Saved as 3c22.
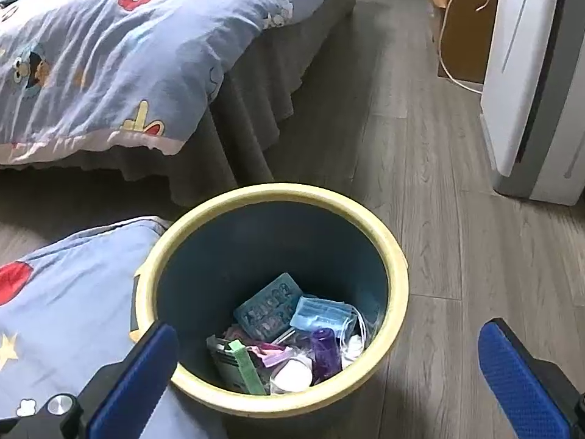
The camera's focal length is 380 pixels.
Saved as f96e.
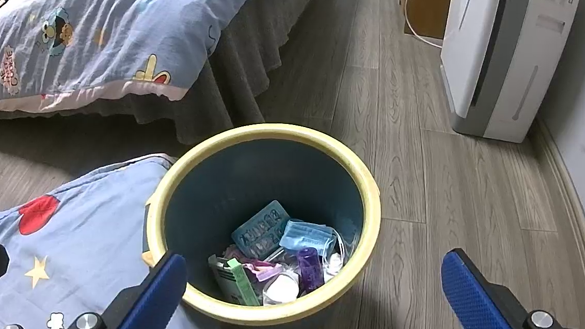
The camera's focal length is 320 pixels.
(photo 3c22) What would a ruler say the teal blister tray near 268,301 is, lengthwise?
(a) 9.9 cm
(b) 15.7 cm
(a)
